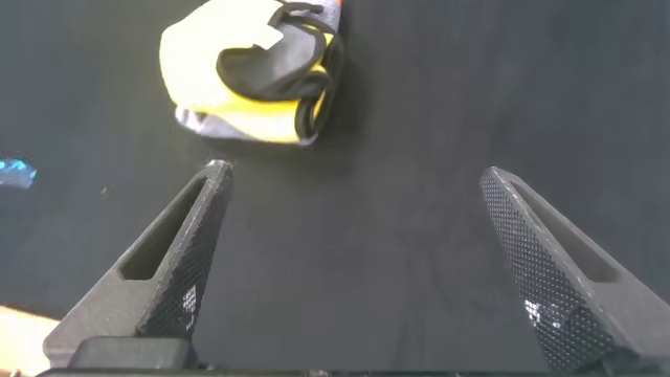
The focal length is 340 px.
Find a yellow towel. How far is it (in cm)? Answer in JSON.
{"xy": [226, 89], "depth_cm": 29.9}
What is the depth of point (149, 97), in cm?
44.3
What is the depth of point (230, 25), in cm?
31.8
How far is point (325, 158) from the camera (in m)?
0.39
